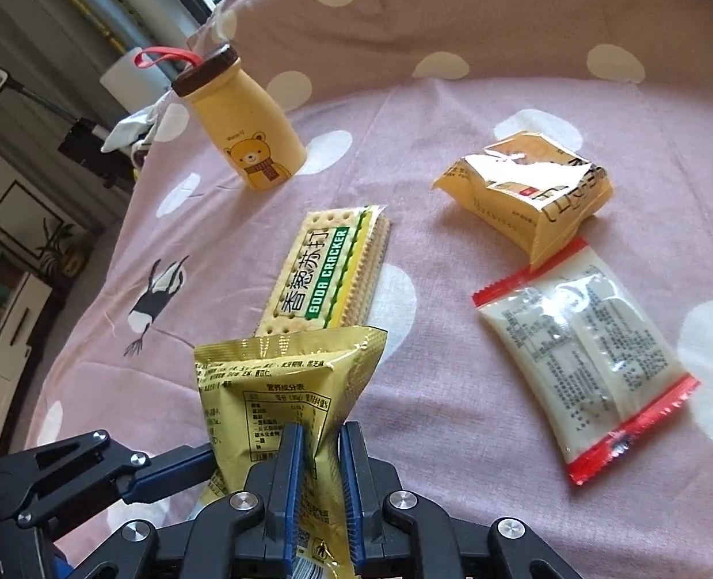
The camera sees the spot at pixel column 535, row 130 at a depth of 22.1cm.
The distance of the spot at pixel column 52, row 117 from the spot at pixel column 531, row 311 is about 188.6cm.
Measured from the camera, the spot at pixel column 438, row 459 is 13.1cm away.
In this image, the depth of the spot at pixel column 304, row 181 is roughly 29.2cm.
The estimated depth of the spot at pixel column 84, row 141 from the camera is 87.1cm.
Along the camera's viewing axis, the spot at pixel column 33, row 398 is 120.6cm out.
